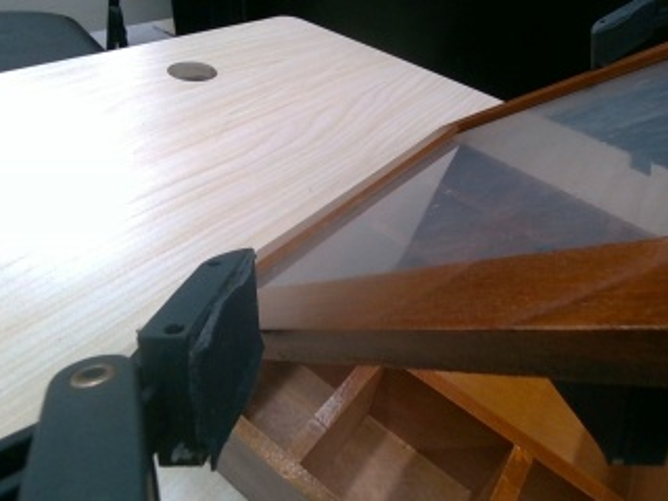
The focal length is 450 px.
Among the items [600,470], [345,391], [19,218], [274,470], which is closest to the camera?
[274,470]

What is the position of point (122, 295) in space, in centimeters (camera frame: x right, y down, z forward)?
(-11.8, 2.5, 25.6)

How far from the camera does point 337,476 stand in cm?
19.8

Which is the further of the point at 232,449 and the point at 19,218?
the point at 19,218

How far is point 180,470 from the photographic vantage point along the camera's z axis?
193mm

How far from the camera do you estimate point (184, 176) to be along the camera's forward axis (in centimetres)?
34.5

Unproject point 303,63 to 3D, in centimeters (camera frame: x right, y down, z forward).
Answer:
(-3.6, -22.2, 53.9)

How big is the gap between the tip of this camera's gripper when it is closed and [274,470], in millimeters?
81

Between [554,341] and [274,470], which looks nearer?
[554,341]

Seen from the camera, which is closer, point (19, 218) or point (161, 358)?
point (161, 358)

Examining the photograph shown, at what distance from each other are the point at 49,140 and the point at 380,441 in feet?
1.075

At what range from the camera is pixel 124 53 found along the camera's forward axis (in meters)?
0.488

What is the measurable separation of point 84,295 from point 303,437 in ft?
0.534

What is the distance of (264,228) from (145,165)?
0.364 feet

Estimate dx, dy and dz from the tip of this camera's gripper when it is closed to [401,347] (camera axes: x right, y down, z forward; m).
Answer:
(-0.001, 0.010, -0.030)

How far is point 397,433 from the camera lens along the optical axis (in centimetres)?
21.3

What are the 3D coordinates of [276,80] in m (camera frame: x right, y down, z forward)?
(-0.062, -0.184, 0.492)

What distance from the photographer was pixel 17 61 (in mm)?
886

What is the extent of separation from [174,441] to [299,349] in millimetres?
41

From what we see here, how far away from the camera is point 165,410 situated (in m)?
0.071

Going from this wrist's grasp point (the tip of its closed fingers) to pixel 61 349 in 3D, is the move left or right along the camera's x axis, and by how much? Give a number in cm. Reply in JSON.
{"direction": "left", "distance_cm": 14.8}

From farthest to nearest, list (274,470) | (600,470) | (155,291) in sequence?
(155,291)
(600,470)
(274,470)

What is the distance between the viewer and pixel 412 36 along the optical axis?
3.269ft

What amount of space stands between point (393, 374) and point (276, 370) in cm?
7.0

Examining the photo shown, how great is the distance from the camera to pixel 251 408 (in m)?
0.217

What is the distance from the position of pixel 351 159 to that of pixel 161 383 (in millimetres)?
342

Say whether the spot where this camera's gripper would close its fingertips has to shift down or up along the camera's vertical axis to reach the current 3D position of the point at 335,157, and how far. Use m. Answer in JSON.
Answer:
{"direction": "up", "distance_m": 0.088}
